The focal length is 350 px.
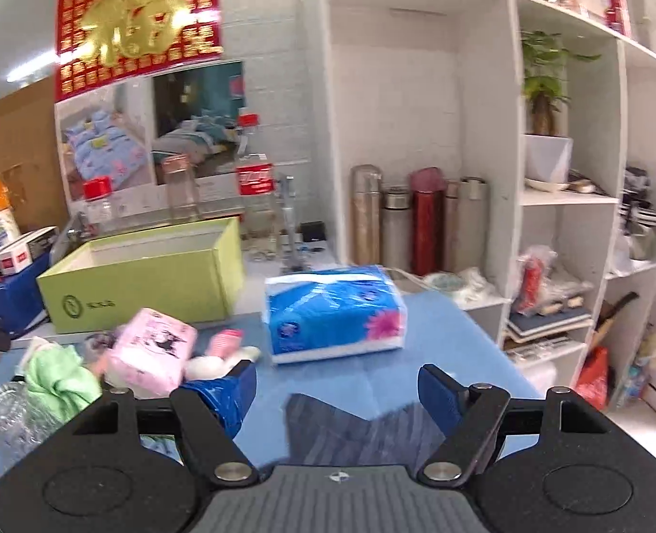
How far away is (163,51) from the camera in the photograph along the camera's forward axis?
0.537 metres

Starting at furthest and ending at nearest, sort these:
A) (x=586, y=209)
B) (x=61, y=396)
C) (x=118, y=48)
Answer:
(x=586, y=209) → (x=118, y=48) → (x=61, y=396)

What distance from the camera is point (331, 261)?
563 mm

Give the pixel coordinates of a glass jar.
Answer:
(9, 408)

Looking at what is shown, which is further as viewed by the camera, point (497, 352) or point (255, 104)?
point (255, 104)

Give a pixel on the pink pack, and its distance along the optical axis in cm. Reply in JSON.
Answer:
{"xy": [153, 351], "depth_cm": 30.2}

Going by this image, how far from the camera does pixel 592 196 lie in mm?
596

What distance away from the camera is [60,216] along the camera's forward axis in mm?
601

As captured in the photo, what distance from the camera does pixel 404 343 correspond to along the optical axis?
0.366 metres

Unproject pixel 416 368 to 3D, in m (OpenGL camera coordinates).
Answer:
(0.085, -0.098, -0.326)

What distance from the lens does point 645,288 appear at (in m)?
0.777

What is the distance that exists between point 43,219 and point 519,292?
1.049 meters

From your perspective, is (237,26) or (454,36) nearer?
(237,26)

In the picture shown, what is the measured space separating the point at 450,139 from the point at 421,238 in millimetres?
226

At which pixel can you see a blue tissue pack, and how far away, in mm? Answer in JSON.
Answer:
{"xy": [334, 313], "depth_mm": 329}

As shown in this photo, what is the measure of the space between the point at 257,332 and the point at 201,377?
10.9cm

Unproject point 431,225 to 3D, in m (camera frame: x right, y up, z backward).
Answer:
(0.214, 0.086, -0.716)

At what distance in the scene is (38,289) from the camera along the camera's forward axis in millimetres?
470

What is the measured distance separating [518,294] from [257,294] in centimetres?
54.5

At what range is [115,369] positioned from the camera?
266 mm
